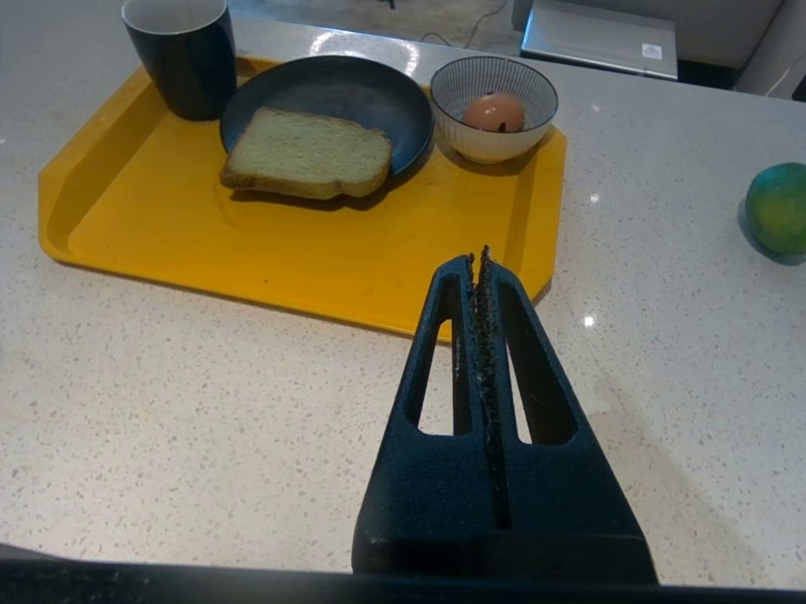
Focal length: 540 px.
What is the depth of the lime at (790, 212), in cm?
45.1
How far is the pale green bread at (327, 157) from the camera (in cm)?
47.4
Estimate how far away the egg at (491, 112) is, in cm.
49.5
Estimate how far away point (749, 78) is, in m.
1.83
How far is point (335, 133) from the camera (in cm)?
48.8
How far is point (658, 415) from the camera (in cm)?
37.5
